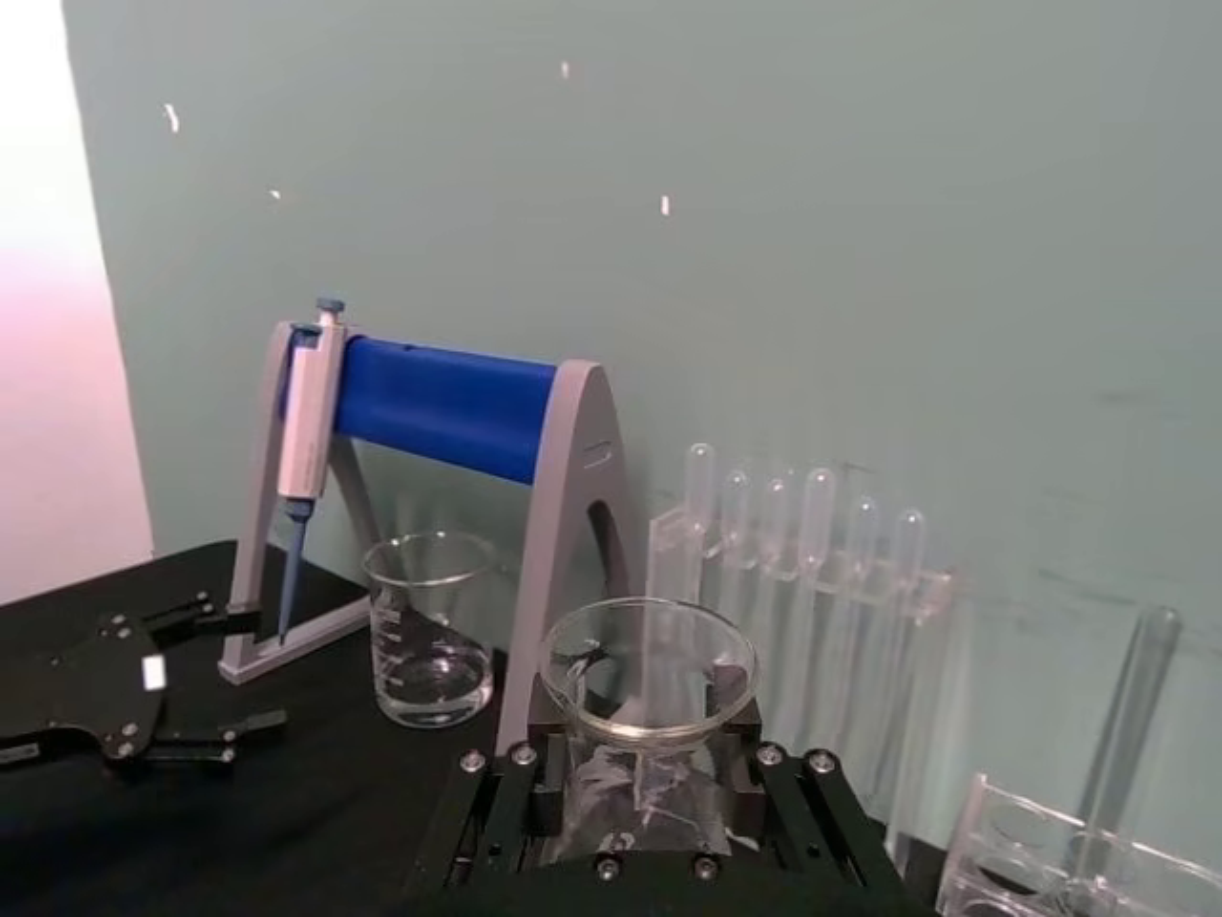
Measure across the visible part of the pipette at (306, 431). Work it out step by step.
Actual size ≈ 23.6 cm
Edge pixels: (280, 640), (324, 299)
Size in the image = √((324 − 280)² + (640 − 299)²) = 344 px
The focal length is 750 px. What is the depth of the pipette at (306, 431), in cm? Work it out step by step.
Distance from the camera = focal length × actual size ÷ size in the image = 750 × 23.6 ÷ 344 = 51.5 cm
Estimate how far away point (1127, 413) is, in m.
0.34
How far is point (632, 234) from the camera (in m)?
0.47
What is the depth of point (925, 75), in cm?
35.4
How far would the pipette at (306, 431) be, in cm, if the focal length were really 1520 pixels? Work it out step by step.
Distance from the camera = focal length × actual size ÷ size in the image = 1520 × 23.6 ÷ 344 = 104.3 cm
